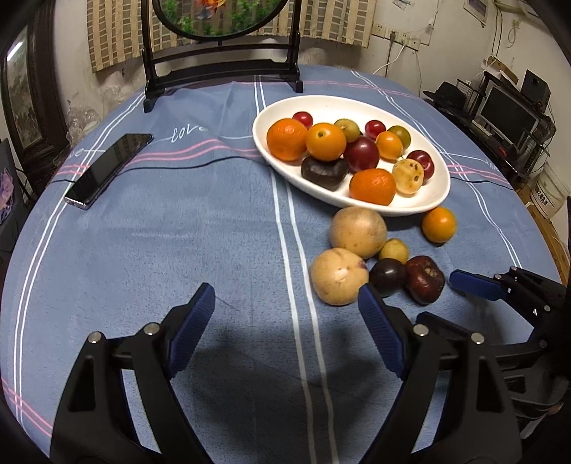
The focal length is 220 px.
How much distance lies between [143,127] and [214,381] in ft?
1.273

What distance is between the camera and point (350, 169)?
0.233 m

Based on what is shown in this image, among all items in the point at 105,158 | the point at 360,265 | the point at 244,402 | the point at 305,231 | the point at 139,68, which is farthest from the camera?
the point at 139,68

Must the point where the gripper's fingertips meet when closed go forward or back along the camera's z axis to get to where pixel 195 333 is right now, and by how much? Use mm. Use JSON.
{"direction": "back", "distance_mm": 47}

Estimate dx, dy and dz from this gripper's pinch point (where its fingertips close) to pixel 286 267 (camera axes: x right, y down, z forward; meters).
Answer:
(0.001, -0.003, 0.036)

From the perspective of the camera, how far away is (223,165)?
22.7cm

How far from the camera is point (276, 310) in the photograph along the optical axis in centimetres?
14.5

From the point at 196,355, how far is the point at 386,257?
6.16 inches

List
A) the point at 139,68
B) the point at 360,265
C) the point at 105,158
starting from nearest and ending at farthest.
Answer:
1. the point at 360,265
2. the point at 105,158
3. the point at 139,68

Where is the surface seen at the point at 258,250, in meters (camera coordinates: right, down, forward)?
(-0.022, 0.019, 0.174)

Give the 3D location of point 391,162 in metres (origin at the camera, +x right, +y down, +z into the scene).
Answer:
(0.140, -0.084, 0.258)

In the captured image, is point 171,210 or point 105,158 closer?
point 171,210

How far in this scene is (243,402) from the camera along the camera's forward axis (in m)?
0.103

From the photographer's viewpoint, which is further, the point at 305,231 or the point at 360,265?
the point at 305,231

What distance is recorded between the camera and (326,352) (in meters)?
0.128

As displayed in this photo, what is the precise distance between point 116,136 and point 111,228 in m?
0.222

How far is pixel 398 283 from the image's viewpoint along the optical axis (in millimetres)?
139

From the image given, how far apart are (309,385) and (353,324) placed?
53 mm

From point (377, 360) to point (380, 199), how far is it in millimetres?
130

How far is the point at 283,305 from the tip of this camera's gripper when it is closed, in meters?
0.027

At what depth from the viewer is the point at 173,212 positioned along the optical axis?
0.625 ft

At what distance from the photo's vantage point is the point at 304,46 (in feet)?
2.744

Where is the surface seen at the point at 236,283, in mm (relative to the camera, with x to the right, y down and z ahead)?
(-36, 42, 155)

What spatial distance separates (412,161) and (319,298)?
17.2 centimetres

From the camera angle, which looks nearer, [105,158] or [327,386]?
[327,386]

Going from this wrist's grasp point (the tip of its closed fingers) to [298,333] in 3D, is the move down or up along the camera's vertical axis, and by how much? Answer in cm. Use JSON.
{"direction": "down", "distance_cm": 3.8}

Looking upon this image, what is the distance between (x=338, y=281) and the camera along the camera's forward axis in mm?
135
